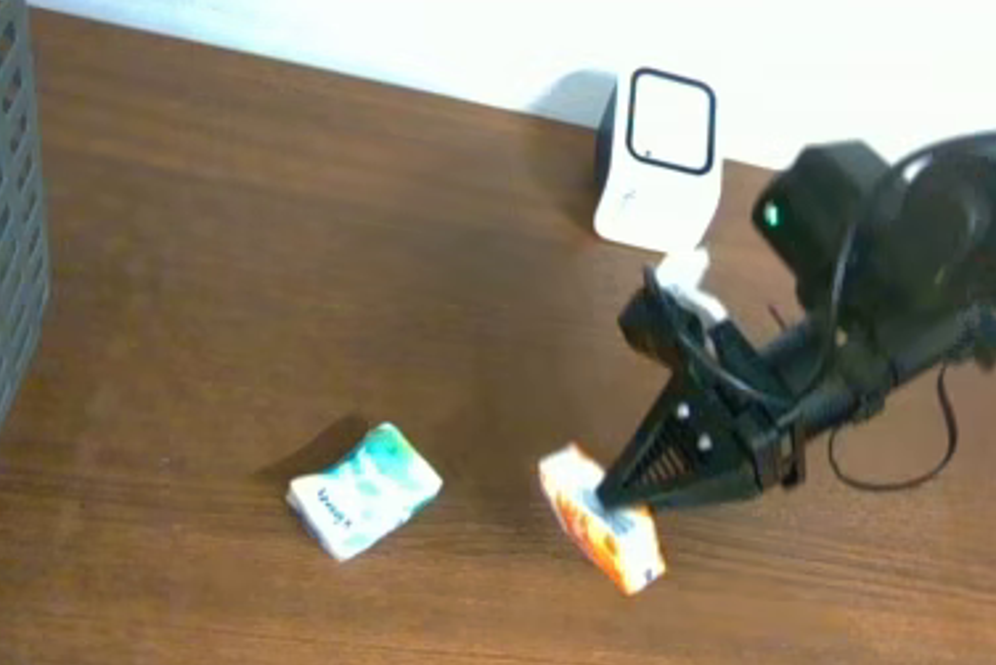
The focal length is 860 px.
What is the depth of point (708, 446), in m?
0.433
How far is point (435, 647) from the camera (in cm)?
48.5
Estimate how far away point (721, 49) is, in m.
0.700
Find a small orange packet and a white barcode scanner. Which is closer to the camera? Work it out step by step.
Small orange packet: at (610, 536), depth ≈ 46.5 cm
White barcode scanner: at (658, 149), depth ≈ 65.5 cm
Compare the depths: 46.5 < 65.5
Closer to the camera: small orange packet
